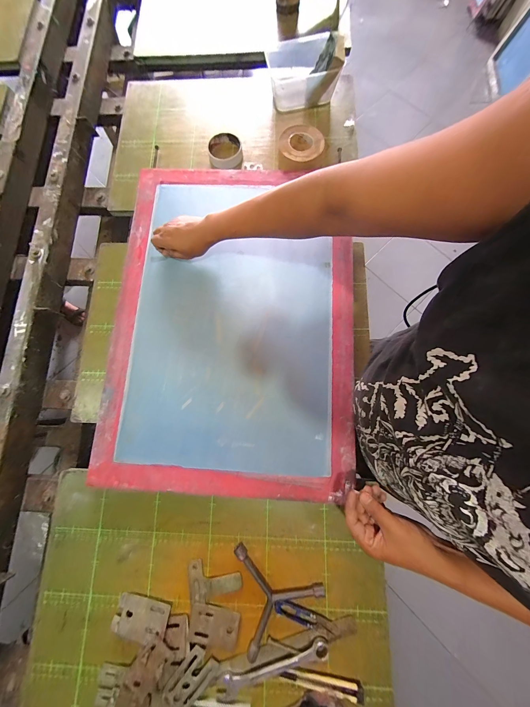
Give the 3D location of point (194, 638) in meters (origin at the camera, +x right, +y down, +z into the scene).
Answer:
(-0.114, 0.464, 0.397)

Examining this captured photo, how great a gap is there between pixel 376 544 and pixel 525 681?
1.859 metres

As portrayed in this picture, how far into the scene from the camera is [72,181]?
572mm

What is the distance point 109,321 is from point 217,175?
405 millimetres

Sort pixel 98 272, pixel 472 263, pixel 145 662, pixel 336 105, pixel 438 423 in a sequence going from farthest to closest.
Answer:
pixel 336 105, pixel 98 272, pixel 145 662, pixel 438 423, pixel 472 263

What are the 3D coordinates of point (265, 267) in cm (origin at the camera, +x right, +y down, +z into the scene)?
(0.2, -17.7, 50.0)

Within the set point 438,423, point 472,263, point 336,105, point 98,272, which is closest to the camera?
point 472,263

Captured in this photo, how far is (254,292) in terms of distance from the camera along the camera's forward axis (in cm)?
48.9

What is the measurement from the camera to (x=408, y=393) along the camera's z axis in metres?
0.298

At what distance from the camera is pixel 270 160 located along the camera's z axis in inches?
23.66

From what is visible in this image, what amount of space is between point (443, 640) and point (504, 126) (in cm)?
194.3

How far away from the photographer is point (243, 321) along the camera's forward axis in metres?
0.482

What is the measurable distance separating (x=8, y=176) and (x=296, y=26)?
899 mm

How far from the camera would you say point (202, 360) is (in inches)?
18.54

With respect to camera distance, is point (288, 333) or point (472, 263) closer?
point (472, 263)

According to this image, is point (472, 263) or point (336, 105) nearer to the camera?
point (472, 263)

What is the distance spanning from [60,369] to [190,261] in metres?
1.455

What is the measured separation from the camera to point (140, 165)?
1.974ft

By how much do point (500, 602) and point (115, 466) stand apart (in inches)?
22.23

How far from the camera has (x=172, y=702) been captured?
0.373 m

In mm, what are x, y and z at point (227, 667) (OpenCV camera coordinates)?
(-60, 508, 394)

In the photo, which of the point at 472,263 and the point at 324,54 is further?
the point at 324,54

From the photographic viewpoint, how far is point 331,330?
1.546ft
